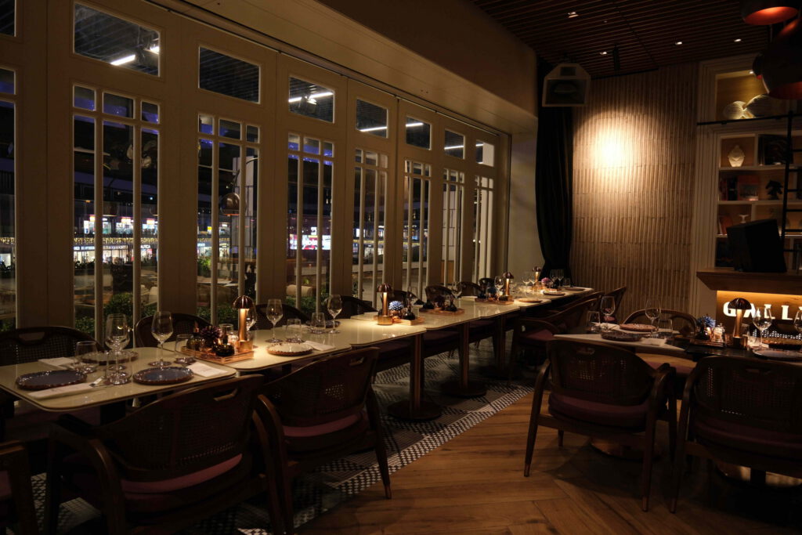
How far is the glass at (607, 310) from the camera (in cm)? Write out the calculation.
Opposite edges: (607, 294), (607, 322)
Actual span ≈ 19.8 cm
Apparent span = 322 - 294 = 28 px
Focal length ≈ 530 px
Distance from the camera = focal length * actual span / apparent span = 530 * 19.8 / 28 = 374.8 cm
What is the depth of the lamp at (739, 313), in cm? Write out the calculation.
Opposite edges: (745, 298), (733, 337)
Actual span ≈ 25.7 cm
Apparent span = sqrt((745 - 733)^2 + (337 - 298)^2) = 41 px
Distance from the camera = focal length * actual span / apparent span = 530 * 25.7 / 41 = 332.2 cm
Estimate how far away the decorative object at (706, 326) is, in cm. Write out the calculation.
Opposite edges: (705, 315), (705, 339)
Actual span ≈ 15.8 cm
Apparent span = 339 - 315 = 24 px
Distance from the camera = focal length * actual span / apparent span = 530 * 15.8 / 24 = 348.9 cm
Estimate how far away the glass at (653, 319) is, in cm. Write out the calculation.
Opposite edges: (657, 298), (652, 335)
Actual span ≈ 24.9 cm
Apparent span = sqrt((657 - 652)^2 + (335 - 298)^2) = 37 px
Distance from the camera = focal length * actual span / apparent span = 530 * 24.9 / 37 = 356.7 cm
